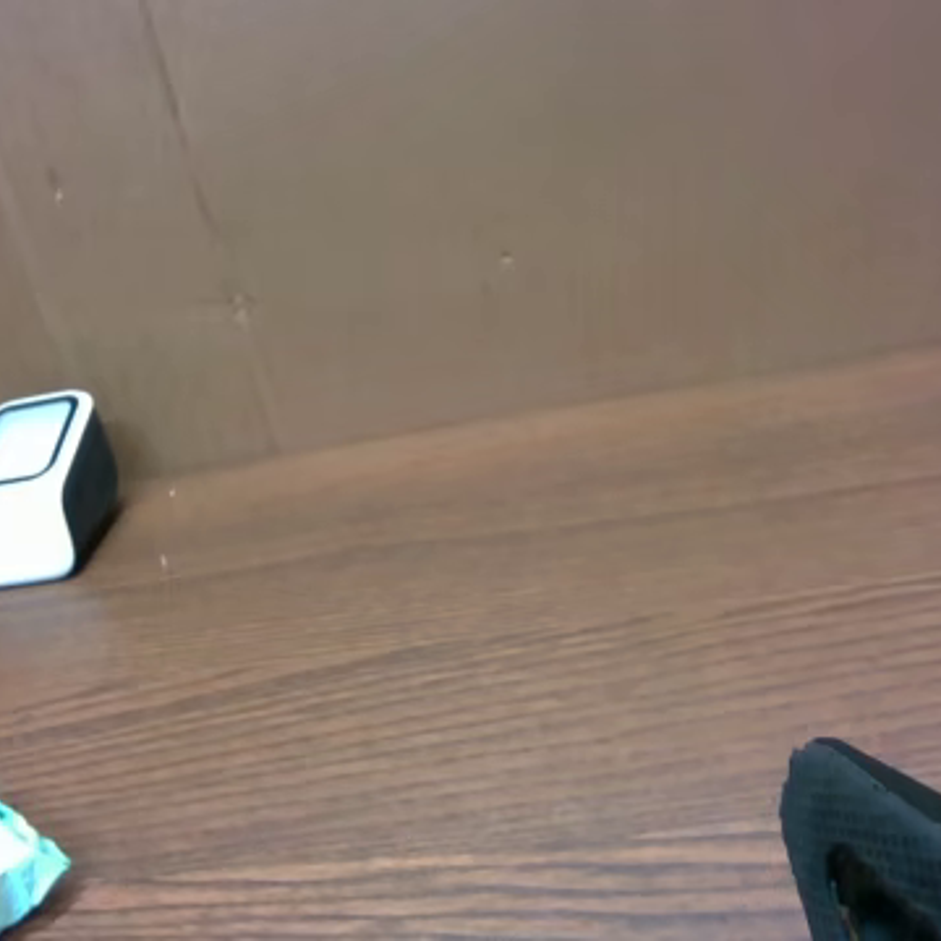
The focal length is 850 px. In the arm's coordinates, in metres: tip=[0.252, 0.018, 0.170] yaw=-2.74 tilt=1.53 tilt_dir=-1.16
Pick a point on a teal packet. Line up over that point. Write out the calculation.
Teal packet: at (3, 863)
Spot straight below the gripper: below the picture
Gap right in the picture ≈ -0.176 m
Gap up in the picture ≈ 0.137 m
Picture right, in the arm's axes = (cos(yaw), sin(yaw)) = (cos(-2.74), sin(-2.74)) = (-0.920, -0.391)
Picture up, in the arm's axes = (-sin(yaw), cos(yaw)) = (0.391, -0.920)
Move = gap right × picture right + gap up × picture up = -0.176 × (-0.920, -0.391) + 0.137 × (0.391, -0.920) = (0.215, -0.057) m
Goal = tip + move = (0.252, 0.018) + (0.215, -0.057) = (0.467, -0.039) m
Distance to move = √(0.215² + (-0.057)²) = 0.222 m
Lined up before the move (within 0.02 m)? 0.222 ≥ 0.02, so no
